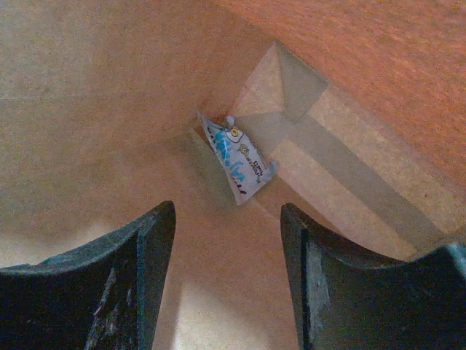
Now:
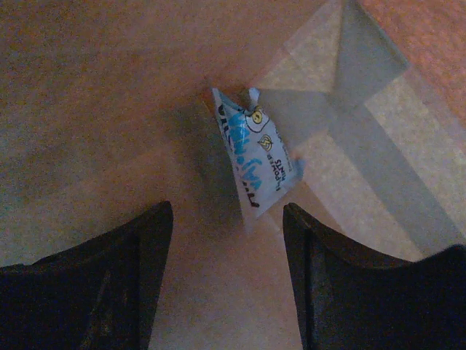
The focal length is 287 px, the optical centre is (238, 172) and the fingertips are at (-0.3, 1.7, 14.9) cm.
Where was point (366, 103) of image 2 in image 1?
[309, 112]
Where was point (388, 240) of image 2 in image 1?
[351, 210]
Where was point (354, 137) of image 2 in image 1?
[307, 138]
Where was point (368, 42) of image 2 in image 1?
[299, 72]
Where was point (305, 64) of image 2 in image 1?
[262, 94]
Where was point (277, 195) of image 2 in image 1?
[259, 185]
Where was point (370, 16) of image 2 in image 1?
[296, 56]
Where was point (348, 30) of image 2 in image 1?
[285, 67]
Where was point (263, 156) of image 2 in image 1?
[243, 159]
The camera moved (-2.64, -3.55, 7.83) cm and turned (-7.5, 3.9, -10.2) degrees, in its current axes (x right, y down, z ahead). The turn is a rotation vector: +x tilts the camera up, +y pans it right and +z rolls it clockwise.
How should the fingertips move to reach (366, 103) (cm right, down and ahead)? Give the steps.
Same point in image 1: (309, 112)
Lens distortion: small
Corrected for the turn = (309, 112) rotated by (7.5, -3.9, 10.2) degrees = (304, 85)
Parallax in x = 304 - 366 = -62 px
Pixels from centre = 304 - 238 = 66 px
Depth = (focal length × move right - pixels from centre × move ahead) / parallax = (287 × (-2.64) - 66 × 7.83) / (-62) = (-757.68 - 516.78) / (-62) = -1274.46 / (-62) = 20.6 cm
Right of the camera = (x - centre x) × depth / focal length = (366 - 238) × 20.6 / 287 = 9.2 cm
Down from the camera = (y - centre y) × depth / focal length = (103 - 172) × 20.6 / 287 = -5.0 cm
From the fingertips = (right, down, depth) - fingertips = (9.2, -5.0, 20.6) - (-0.3, 1.7, 14.9) = (9.5, -6.7, 5.7) cm
Would the fingertips close on that exact spot? no
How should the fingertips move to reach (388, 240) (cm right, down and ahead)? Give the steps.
Same point in image 1: (351, 210)
Lens distortion: small
Corrected for the turn = (351, 210) rotated by (7.5, -3.9, 10.2) degrees = (323, 189)
Parallax in x = 323 - 388 = -65 px
Pixels from centre = 323 - 238 = 85 px
Depth = (focal length × move right - pixels from centre × move ahead) / parallax = (287 × (-2.64) - 85 × 7.83) / (-65) = (-757.68 - 665.55) / (-65) = -1423.23 / (-65) = 21.9 cm
Right of the camera = (x - centre x) × depth / focal length = (388 - 238) × 21.9 / 287 = 11.4 cm
Down from the camera = (y - centre y) × depth / focal length = (240 - 172) × 21.9 / 287 = 5.2 cm
From the fingertips = (right, down, depth) - fingertips = (11.4, 5.2, 21.9) - (-0.3, 1.7, 14.9) = (11.7, 3.5, 7.0) cm
Would the fingertips close on that exact spot? no
